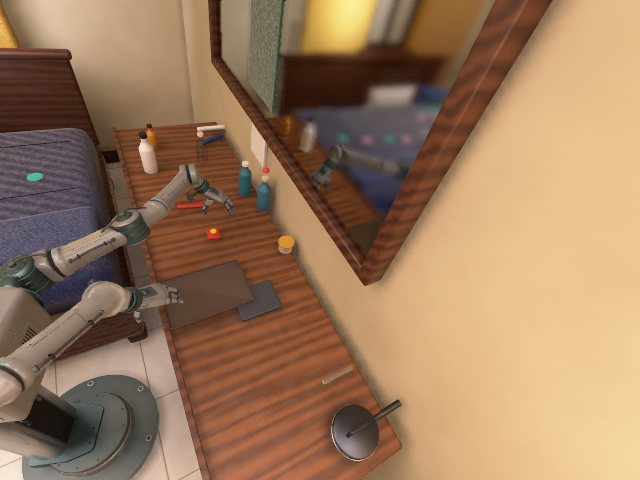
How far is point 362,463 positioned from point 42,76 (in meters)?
2.66

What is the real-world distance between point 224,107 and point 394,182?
62.03 inches

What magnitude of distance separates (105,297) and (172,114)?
249.4 centimetres

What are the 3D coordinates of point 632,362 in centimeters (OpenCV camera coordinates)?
(47.4, 18.6, 48.0)

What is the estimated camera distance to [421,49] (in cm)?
61.4

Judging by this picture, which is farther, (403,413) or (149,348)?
(149,348)

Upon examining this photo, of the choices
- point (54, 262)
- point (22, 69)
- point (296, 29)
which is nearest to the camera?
point (54, 262)

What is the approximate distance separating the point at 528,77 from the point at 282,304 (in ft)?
3.54

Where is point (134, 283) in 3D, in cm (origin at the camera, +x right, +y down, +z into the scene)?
(-113.3, 26.6, 193.0)

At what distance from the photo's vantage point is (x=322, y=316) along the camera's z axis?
131.2 centimetres

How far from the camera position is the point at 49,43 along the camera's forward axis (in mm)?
2038

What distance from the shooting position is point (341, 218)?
1026 millimetres

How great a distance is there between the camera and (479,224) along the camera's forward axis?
64.4 cm

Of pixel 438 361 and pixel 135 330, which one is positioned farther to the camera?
pixel 135 330

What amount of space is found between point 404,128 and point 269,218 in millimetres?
1024

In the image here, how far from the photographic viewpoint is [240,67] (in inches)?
57.33

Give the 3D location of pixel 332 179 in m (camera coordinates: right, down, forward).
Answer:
(0.040, -0.194, 1.013)

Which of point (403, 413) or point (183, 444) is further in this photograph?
point (183, 444)

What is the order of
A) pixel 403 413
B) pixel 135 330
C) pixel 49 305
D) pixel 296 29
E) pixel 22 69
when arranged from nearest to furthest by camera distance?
pixel 296 29
pixel 403 413
pixel 49 305
pixel 135 330
pixel 22 69

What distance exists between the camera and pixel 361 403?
1120mm

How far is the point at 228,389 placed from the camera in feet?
3.49

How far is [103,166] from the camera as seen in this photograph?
2.27 meters

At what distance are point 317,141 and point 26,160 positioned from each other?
1809mm
